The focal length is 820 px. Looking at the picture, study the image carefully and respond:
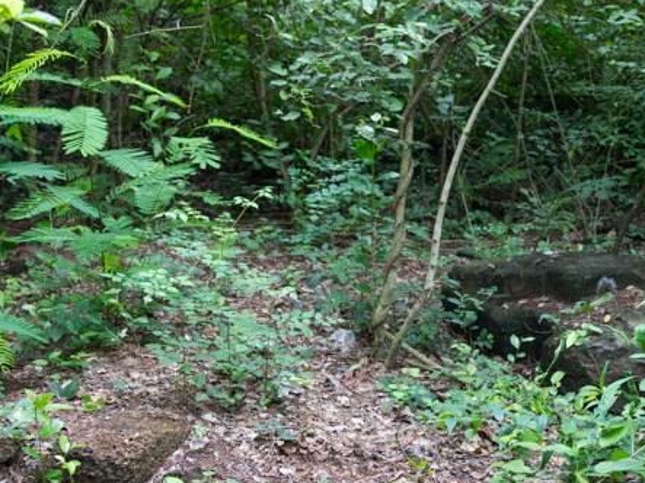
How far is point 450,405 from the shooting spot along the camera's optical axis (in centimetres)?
408

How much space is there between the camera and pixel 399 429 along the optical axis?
423 centimetres

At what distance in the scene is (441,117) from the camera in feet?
25.3

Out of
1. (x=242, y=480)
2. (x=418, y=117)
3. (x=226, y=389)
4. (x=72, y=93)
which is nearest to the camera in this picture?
(x=242, y=480)

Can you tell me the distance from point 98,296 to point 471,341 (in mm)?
2556

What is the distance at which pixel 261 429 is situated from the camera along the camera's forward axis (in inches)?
157

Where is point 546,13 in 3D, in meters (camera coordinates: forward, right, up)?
(6.13, 1.70, 1.73)

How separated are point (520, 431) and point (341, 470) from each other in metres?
0.85

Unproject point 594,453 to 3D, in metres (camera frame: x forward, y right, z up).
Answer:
(3.35, 1.13, -0.88)

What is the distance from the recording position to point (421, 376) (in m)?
5.02

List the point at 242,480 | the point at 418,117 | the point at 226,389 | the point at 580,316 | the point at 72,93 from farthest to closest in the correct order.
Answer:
the point at 418,117 > the point at 72,93 > the point at 580,316 > the point at 226,389 > the point at 242,480

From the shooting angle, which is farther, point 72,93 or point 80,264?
point 72,93

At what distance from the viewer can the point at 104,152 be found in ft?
14.5

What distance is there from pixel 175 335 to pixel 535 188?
4375 mm

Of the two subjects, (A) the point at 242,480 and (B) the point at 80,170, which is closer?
(A) the point at 242,480

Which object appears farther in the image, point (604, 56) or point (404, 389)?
point (604, 56)

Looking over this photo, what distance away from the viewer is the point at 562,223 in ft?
25.5

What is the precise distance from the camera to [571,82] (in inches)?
337

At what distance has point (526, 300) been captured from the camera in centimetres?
574

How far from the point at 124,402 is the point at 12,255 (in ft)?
8.77

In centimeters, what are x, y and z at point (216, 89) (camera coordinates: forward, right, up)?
(738, -95, 137)

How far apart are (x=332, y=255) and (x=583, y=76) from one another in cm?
389

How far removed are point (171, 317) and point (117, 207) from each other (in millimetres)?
1138
